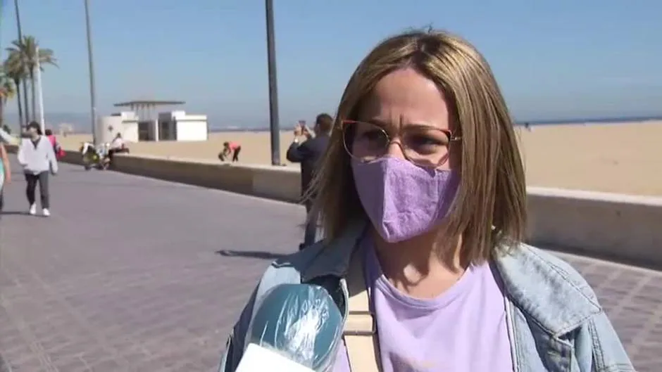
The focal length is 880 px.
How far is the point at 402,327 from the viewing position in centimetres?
163

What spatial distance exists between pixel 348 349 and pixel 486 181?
0.43 metres

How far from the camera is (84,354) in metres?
6.14

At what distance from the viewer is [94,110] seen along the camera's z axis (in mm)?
37156

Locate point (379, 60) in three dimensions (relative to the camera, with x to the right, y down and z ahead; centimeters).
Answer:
(10, -24, 171)

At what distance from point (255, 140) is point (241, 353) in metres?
62.9

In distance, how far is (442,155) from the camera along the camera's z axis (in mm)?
1696

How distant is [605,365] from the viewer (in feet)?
5.37

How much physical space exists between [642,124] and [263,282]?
8156 cm

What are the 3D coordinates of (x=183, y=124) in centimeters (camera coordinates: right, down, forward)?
(-1013, -421, 6028)

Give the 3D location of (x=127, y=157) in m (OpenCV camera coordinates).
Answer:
(-6.95, -0.98, 29.91)

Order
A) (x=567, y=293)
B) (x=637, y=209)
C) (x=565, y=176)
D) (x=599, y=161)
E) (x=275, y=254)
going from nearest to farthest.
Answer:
(x=567, y=293), (x=637, y=209), (x=275, y=254), (x=565, y=176), (x=599, y=161)

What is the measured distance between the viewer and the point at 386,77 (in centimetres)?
169

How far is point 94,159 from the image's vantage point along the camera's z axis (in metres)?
32.8

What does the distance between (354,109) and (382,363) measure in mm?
506

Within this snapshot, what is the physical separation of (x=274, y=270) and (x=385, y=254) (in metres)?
0.23

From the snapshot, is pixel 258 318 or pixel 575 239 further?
pixel 575 239

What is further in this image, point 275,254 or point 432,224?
point 275,254

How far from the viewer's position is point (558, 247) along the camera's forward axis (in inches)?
383

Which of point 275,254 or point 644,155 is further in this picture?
point 644,155

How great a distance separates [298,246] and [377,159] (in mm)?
9104

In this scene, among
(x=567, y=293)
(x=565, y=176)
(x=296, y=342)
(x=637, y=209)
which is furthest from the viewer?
(x=565, y=176)

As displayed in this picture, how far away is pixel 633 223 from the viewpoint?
8805mm
